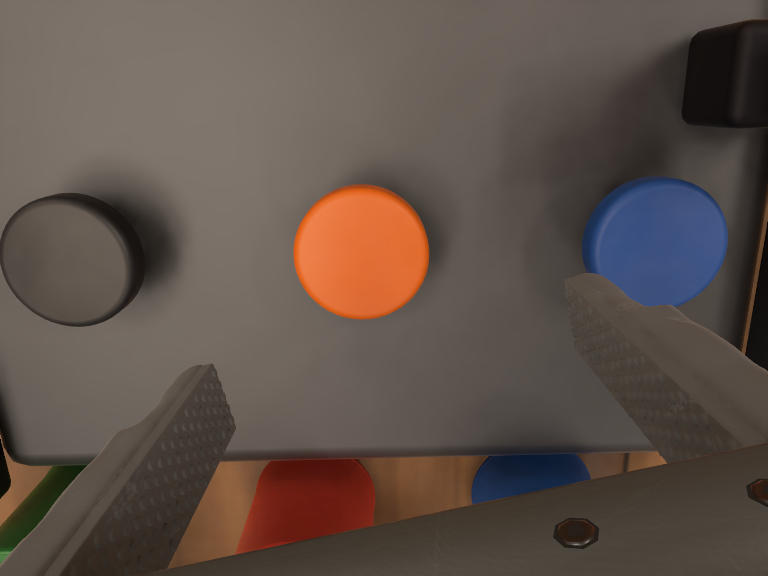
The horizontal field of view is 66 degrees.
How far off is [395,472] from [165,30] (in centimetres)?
28.2

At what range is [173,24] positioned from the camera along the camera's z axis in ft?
0.852

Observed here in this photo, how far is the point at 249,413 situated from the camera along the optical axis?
1.042 feet

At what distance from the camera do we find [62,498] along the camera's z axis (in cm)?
12.3

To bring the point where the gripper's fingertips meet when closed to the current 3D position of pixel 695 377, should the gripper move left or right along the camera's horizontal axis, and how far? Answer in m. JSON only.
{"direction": "right", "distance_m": 0.053}

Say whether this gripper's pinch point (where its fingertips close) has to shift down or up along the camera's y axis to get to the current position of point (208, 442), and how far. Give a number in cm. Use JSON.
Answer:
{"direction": "down", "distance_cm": 2.3}

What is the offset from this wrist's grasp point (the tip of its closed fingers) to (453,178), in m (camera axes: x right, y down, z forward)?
(0.030, -0.073, 0.095)

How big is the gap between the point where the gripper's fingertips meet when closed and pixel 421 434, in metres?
0.150

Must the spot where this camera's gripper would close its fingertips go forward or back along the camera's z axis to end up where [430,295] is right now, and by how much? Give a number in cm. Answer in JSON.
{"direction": "forward", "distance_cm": 11.3}

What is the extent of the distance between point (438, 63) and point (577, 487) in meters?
0.230

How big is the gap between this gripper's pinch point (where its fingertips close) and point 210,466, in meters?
0.062

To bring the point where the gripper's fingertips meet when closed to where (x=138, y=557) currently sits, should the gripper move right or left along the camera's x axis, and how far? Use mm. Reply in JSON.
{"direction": "left", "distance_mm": 54}

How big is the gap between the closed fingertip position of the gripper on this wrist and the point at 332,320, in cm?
12.1

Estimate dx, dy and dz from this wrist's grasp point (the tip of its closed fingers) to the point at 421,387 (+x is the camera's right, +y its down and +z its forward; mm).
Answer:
(17, 31, 128)

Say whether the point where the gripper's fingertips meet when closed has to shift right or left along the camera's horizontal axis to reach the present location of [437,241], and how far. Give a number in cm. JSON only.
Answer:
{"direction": "right", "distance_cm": 2.3}

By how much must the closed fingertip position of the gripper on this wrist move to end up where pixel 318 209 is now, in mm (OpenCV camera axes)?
(-31, -55, 67)

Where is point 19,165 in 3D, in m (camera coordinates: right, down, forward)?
(-0.172, -0.058, 0.278)

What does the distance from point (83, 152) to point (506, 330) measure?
0.728ft

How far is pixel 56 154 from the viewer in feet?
0.908

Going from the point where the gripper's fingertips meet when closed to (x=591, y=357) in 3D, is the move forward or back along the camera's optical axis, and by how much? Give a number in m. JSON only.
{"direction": "back", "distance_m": 0.022}
